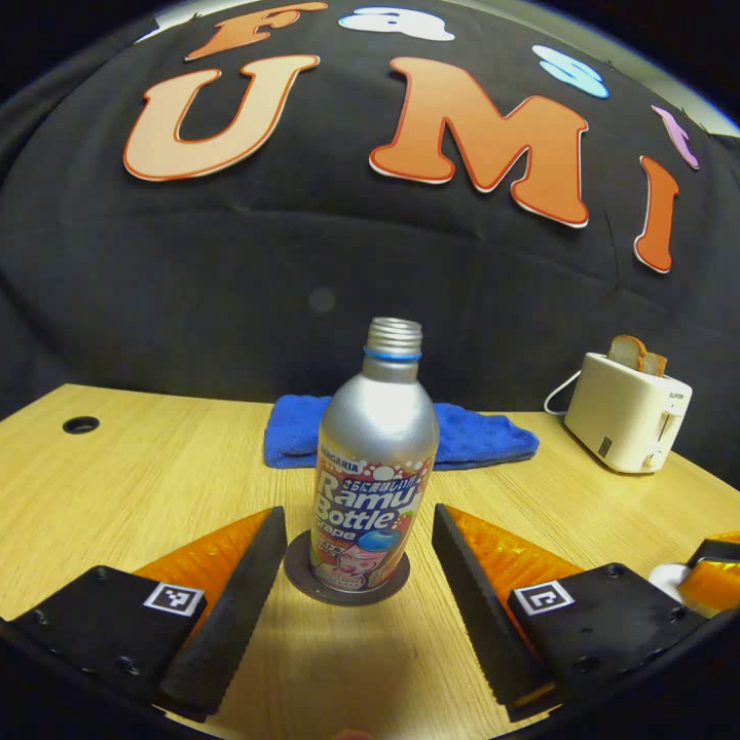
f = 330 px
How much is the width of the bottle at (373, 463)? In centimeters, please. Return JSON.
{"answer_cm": 6.0}
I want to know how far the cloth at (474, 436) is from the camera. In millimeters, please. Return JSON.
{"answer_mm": 397}
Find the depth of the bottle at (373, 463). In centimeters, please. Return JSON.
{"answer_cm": 14.7}
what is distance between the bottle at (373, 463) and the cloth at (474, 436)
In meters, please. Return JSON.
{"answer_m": 0.295}
